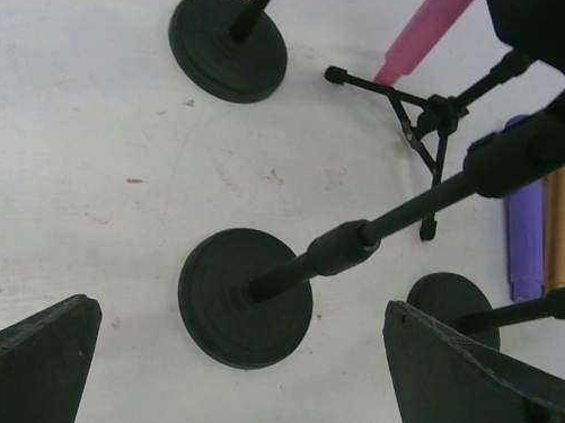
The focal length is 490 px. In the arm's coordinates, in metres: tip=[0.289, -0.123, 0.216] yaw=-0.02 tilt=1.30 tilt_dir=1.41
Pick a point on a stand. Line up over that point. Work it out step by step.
Stand: pixel (227, 41)
Going straight down, the gripper lands at: (105, 381)
Offset right in the image: about 0.064 m
Offset up in the image: about 0.295 m
Image right, in the arm's axes = (cos(yaw), sin(yaw)) = (cos(-0.02), sin(-0.02)) = (1.000, -0.020)
Image up, in the arm's axes = (-sin(yaw), cos(yaw)) = (0.020, 1.000)
Move = offset right * image right + offset up * image up = 0.064 * (1.000, -0.020) + 0.295 * (0.020, 1.000) = (0.070, 0.294) m
Goal = tip + move = (0.289, -0.123) + (0.070, 0.294) = (0.359, 0.171) m
Distance to move = sqrt(0.070^2 + 0.294^2) = 0.302 m
Lined up before moving (within 0.02 m)? 0.302 >= 0.02, so no
